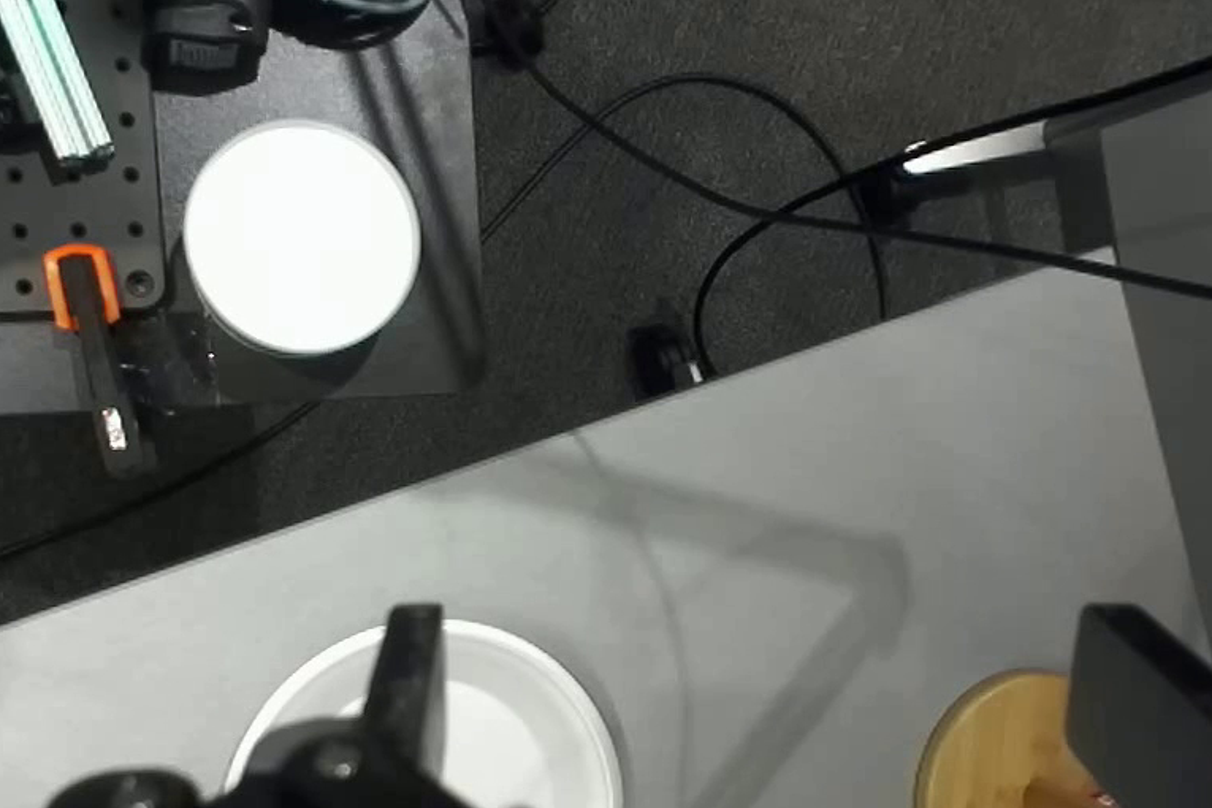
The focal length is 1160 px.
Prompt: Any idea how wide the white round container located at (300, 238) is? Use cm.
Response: 10.6 centimetres, roughly.

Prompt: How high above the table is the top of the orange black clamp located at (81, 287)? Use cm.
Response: It reaches 9.9 centimetres.

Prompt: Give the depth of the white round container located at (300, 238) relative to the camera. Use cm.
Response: Roughly 52.7 centimetres.

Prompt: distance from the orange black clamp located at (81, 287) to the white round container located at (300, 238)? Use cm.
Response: Best guess: 10.3 centimetres.

